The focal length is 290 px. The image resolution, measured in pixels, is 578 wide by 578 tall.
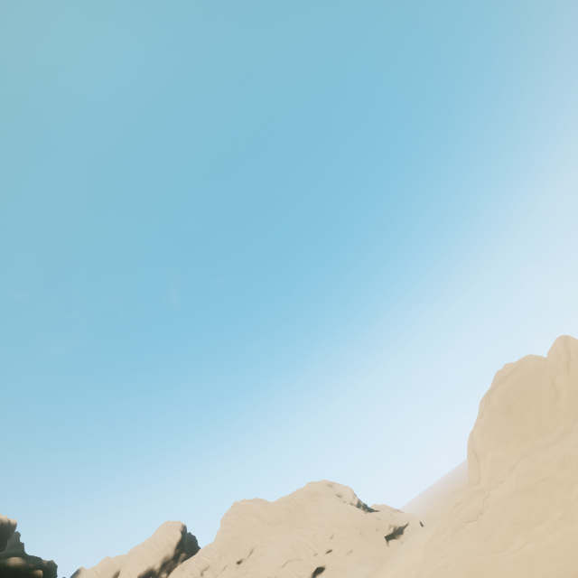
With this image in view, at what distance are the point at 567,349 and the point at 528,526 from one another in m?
8.65

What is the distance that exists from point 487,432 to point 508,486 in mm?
3224

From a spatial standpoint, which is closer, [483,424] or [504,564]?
[504,564]

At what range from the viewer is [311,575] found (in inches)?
2025

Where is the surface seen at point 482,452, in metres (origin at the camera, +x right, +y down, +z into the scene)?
(11.73, 9.87, 17.50)

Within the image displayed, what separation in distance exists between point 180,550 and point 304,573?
41.9 meters

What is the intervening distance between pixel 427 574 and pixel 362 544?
170ft

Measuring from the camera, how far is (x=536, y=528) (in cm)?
1238

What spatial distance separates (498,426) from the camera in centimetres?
1716

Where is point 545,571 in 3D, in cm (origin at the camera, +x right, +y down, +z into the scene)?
(988, 1089, 1115)

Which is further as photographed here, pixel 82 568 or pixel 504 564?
pixel 82 568

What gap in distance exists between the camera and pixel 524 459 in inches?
569

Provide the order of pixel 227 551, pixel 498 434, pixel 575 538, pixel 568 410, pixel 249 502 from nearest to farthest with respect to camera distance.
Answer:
pixel 575 538 < pixel 568 410 < pixel 498 434 < pixel 227 551 < pixel 249 502

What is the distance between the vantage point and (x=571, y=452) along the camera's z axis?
12.4 meters

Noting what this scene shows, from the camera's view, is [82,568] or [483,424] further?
[82,568]

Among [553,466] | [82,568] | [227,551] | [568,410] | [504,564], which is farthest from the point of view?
[82,568]

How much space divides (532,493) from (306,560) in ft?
190

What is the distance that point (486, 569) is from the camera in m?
12.6

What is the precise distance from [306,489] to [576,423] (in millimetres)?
69708

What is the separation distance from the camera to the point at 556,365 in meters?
15.4

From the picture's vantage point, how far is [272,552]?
2267 inches

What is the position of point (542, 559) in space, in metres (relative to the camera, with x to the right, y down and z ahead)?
(10.04, 10.72, 11.45)

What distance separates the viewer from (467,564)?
1306cm
